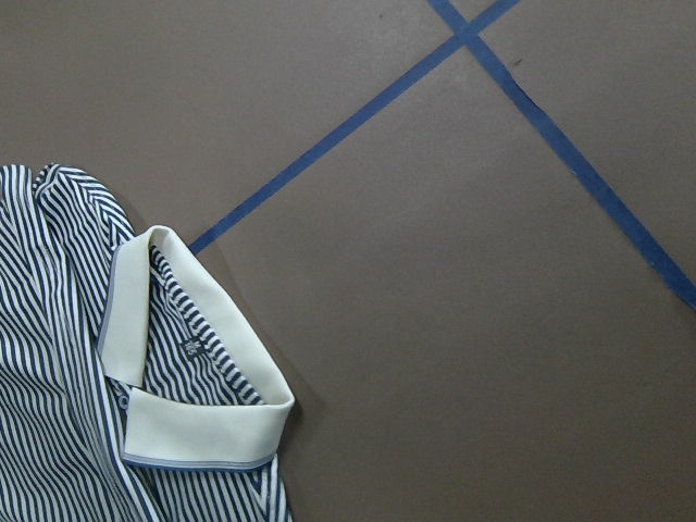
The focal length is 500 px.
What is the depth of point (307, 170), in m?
0.341
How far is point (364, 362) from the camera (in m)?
0.302
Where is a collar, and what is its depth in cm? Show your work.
Position in the image: (170, 434)
Edge pixels: (162, 226), (217, 468)
Size in pixels = sqrt((217 - 162)**2 + (468 - 226)**2) = 248 px
Real size ~ 16.3 cm
Depth = focal length * real size / size in pixels = 500 * 16.3 / 248 = 32.9 cm
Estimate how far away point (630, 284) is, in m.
0.261
